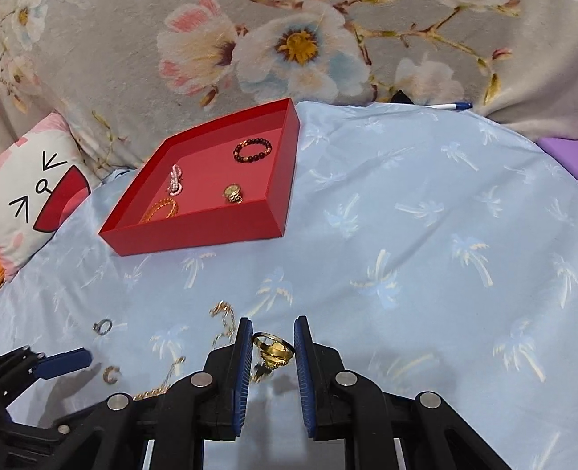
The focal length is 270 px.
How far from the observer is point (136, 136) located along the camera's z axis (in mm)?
549

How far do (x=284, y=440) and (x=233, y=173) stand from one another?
1.088 feet

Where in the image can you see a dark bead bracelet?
(253, 149)

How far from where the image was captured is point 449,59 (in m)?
0.323

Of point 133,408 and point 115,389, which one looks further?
point 115,389

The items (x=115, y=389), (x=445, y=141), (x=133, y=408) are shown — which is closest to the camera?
(x=133, y=408)

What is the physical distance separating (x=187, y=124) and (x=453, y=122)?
1.634 ft

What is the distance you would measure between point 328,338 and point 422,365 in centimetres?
6.6

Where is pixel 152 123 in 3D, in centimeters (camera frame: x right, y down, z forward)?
(-29.6, -25.4, 52.1)

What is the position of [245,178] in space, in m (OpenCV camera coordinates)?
(-0.056, -0.074, 0.355)

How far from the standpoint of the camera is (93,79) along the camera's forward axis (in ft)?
1.369

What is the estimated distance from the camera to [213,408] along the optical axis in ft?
0.206

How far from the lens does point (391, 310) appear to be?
0.585 feet

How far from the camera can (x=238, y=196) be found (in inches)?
12.47

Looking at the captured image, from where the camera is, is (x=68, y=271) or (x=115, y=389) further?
(x=68, y=271)

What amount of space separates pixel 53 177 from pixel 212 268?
573 mm

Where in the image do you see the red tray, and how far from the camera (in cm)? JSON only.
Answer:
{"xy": [201, 238], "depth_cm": 27.8}

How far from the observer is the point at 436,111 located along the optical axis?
1.096 ft

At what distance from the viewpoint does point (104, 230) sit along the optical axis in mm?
307

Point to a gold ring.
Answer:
(273, 352)
